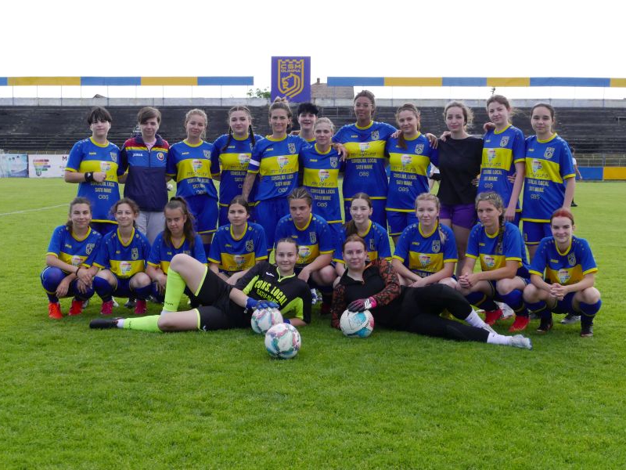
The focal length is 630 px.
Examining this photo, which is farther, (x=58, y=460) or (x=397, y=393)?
(x=397, y=393)

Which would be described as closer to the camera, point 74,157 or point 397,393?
point 397,393

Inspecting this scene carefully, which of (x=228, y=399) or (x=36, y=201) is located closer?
(x=228, y=399)

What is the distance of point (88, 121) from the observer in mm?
5243

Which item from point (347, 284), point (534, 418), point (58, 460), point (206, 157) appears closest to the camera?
point (58, 460)

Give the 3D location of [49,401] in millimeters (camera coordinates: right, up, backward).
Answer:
(-1289, -814, -3063)

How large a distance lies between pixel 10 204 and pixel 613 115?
38413 mm

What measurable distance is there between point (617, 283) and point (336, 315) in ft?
11.5

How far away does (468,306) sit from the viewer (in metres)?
4.29

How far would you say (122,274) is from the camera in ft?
16.5

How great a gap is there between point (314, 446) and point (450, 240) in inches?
101

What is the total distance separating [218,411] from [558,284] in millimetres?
2511

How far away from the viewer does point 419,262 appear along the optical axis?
4.88 metres

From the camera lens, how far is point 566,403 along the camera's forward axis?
10.2ft

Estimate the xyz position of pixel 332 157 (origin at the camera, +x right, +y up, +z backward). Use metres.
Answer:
(0.17, 0.68, -5.50)

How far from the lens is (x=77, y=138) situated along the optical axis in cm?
3677

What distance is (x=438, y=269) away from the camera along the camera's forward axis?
4.86 metres

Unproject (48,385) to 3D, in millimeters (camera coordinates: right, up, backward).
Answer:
(-1384, -785, -3279)

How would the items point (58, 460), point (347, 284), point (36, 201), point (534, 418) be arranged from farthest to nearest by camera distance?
point (36, 201)
point (347, 284)
point (534, 418)
point (58, 460)

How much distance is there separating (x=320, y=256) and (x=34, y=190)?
17480mm

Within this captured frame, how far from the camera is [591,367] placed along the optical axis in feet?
12.2

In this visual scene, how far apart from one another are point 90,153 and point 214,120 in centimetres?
3565

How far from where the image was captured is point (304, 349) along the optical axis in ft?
13.2
